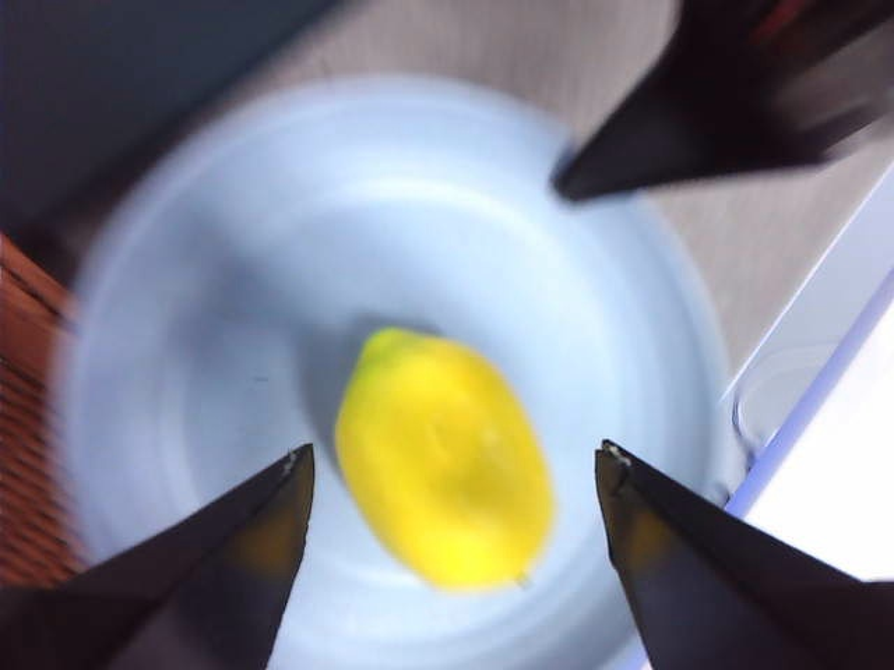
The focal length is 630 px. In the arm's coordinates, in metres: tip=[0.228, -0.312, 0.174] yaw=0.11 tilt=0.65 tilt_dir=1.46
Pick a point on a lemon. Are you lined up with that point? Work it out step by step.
Lemon: pixel (444, 473)
Going straight down, the gripper lands at: (417, 499)
Gap right in the picture ≈ 0.009 m
Gap up in the picture ≈ 0.008 m
Picture right, in the arm's axes = (cos(yaw), sin(yaw)) = (cos(0.11), sin(0.11)) = (0.994, 0.110)
Picture up, in the arm's axes = (-sin(yaw), cos(yaw)) = (-0.110, 0.994)
Move = gap right · picture right + gap up · picture up = 0.009 · (0.994, 0.110) + 0.008 · (-0.110, 0.994) = (0.008, 0.009) m
Goal = tip + move = (0.228, -0.312) + (0.008, 0.009) = (0.236, -0.303) m
Length of the move = √(0.008² + 0.009²) = 0.012 m
Lined up (within 0.02 m)? 0.012 < 0.02, so yes
